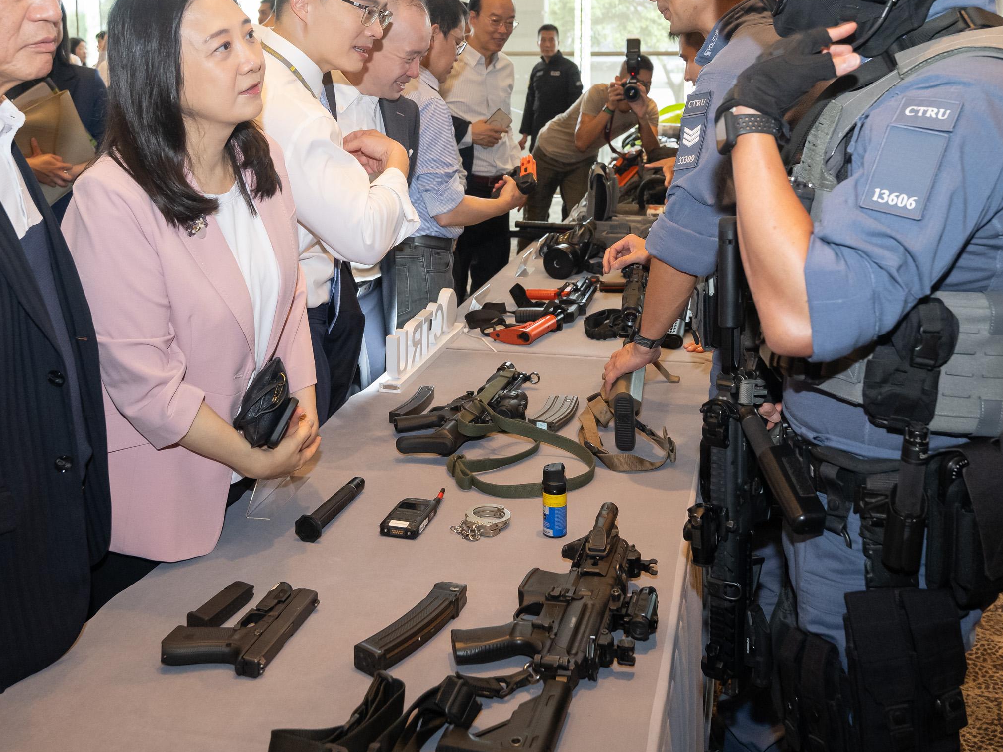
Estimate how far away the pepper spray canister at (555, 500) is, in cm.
166.4
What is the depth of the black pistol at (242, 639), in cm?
134.6
